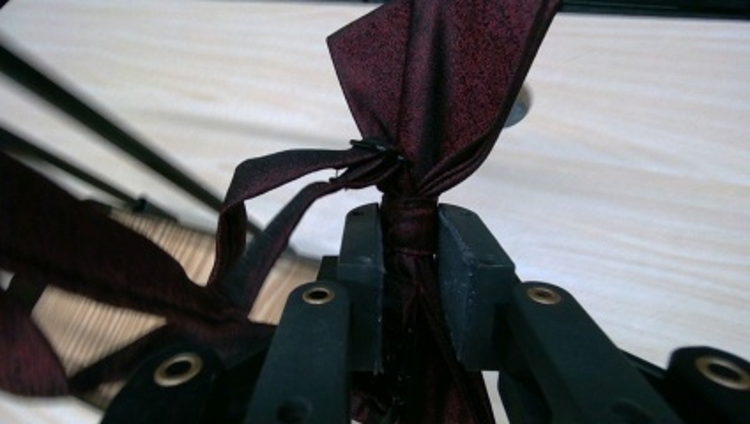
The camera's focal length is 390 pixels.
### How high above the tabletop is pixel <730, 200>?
approx. 0.0 cm

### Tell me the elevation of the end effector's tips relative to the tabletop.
approx. 10.2 cm

